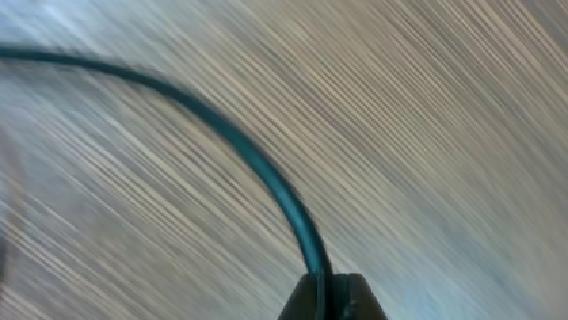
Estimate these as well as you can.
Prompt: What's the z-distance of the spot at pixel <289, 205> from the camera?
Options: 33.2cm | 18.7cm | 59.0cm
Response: 18.7cm

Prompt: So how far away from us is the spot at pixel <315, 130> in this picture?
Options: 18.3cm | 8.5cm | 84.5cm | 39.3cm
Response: 18.3cm

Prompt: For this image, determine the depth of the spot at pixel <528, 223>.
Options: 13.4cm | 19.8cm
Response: 19.8cm

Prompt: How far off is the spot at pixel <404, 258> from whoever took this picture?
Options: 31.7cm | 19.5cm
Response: 19.5cm

